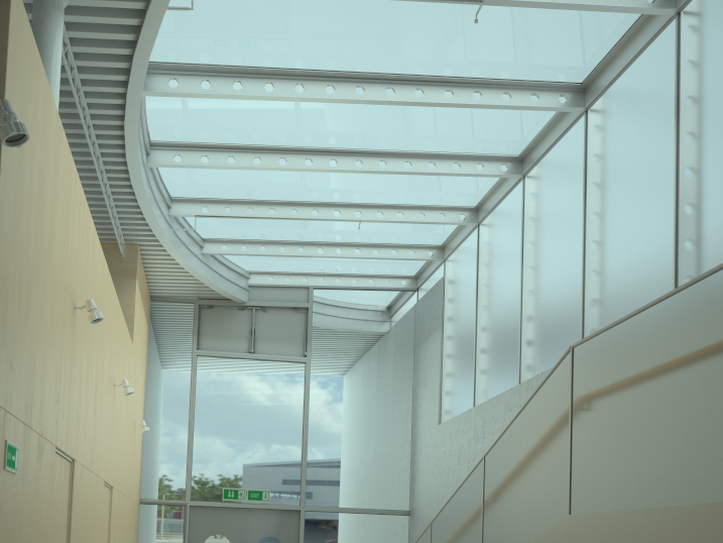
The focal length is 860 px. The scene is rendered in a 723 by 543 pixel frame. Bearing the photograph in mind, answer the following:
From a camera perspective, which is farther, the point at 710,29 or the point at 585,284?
the point at 585,284

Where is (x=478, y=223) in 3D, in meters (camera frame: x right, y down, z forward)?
(1.64, -0.62, 12.78)

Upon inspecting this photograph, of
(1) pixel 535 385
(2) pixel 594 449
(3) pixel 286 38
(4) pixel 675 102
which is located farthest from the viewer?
(1) pixel 535 385

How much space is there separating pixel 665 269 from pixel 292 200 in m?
5.98

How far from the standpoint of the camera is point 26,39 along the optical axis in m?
4.87

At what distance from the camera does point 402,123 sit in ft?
33.5

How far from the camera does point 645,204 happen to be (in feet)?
26.2

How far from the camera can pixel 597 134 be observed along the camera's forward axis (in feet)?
30.3

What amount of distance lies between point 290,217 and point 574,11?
5.06 m

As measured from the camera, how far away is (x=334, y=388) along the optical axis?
15163mm

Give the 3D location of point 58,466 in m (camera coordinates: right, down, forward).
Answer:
(-2.21, 1.39, 6.05)

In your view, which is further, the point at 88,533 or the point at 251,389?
the point at 251,389

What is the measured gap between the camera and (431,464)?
13.7 meters

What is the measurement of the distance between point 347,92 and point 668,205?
10.9 ft

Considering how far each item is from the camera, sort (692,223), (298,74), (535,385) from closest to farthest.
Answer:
(692,223) → (298,74) → (535,385)

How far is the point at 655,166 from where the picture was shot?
7.92 metres

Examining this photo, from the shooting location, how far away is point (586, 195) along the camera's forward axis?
9270mm

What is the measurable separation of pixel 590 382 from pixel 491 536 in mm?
1802

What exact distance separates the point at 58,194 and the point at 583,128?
5.74 metres

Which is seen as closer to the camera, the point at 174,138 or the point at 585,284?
the point at 585,284

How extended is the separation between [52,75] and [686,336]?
4589 millimetres

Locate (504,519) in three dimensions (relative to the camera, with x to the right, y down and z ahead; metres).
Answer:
(1.03, 1.72, 5.90)

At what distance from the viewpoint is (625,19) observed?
8.49 metres
